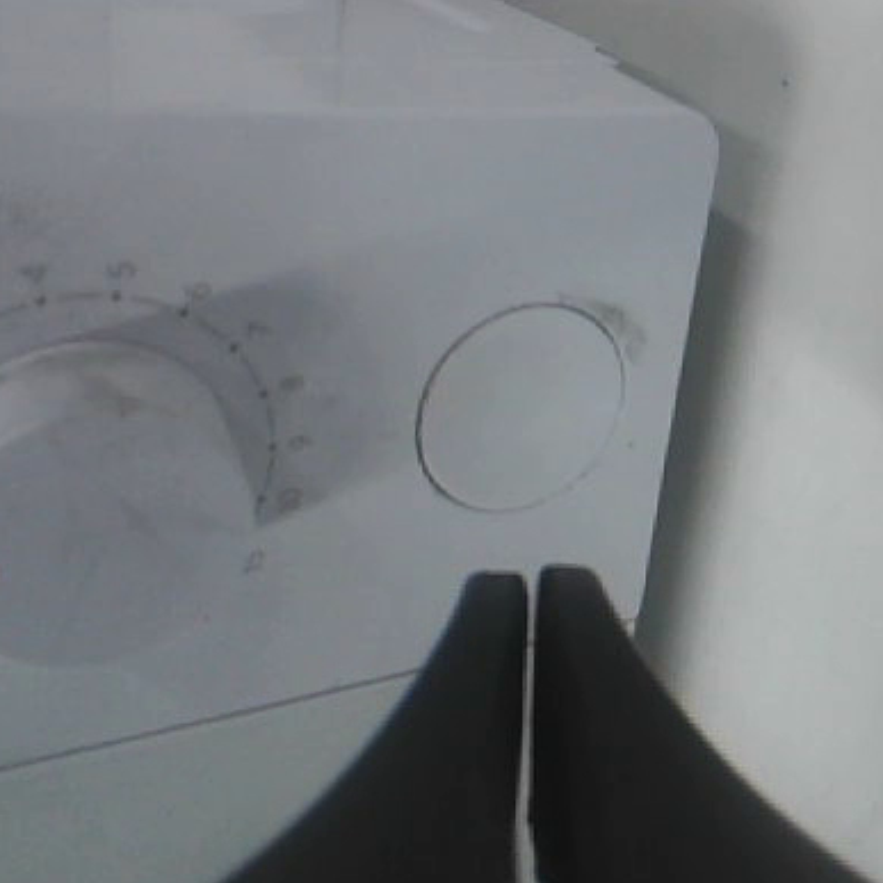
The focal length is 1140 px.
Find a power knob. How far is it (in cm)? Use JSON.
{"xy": [90, 500], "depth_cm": 13.3}
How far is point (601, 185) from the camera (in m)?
0.166
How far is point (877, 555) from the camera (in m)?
0.173
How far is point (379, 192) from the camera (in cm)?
15.1
